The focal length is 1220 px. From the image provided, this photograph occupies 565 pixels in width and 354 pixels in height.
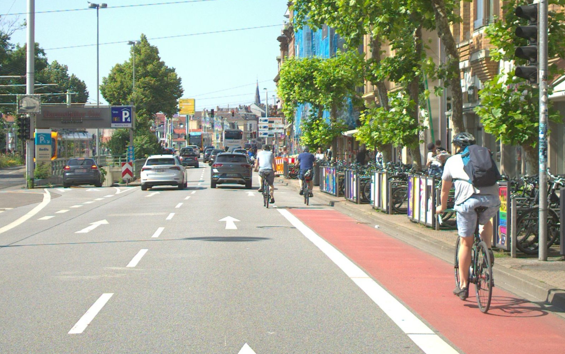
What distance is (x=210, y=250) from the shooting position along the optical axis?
62.6 ft

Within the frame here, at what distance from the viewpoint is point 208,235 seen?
2269cm

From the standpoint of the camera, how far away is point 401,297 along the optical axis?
13194mm

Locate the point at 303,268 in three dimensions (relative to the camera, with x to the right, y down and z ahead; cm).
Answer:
(29, 121, 1621)

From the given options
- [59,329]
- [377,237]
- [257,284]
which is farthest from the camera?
[377,237]

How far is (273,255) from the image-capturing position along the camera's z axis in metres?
18.2

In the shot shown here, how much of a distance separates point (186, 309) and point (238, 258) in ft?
19.1

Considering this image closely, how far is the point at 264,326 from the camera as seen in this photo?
35.3 feet

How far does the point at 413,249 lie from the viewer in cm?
2000

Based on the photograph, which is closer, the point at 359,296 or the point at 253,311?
the point at 253,311

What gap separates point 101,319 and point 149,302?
1.28 metres

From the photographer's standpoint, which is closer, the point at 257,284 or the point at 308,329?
the point at 308,329

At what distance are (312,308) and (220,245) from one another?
8354 mm

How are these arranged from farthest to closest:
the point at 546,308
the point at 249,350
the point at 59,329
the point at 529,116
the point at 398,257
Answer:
the point at 529,116
the point at 398,257
the point at 546,308
the point at 59,329
the point at 249,350

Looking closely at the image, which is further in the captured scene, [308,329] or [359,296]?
[359,296]

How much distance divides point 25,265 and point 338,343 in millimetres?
8018

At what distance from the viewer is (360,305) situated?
12.4 metres

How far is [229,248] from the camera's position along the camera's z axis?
1932cm

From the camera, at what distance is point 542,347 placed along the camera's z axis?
9.92 metres

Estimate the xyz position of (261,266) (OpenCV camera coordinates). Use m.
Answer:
(-0.28, 1.19, 16.32)

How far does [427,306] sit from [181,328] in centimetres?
301

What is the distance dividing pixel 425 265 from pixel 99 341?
8.06 m

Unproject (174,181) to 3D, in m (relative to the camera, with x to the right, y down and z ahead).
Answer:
(-4.40, 0.18, 49.53)
